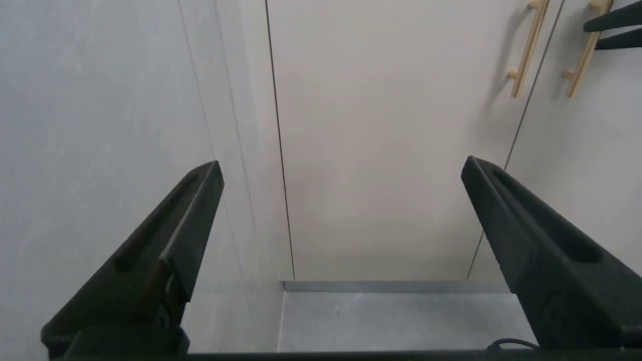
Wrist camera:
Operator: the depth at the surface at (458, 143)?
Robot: 24.0 inches
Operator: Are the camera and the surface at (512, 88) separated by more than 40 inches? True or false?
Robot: false
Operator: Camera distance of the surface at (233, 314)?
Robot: 18.5 inches
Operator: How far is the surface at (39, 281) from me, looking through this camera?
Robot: 6.8 inches
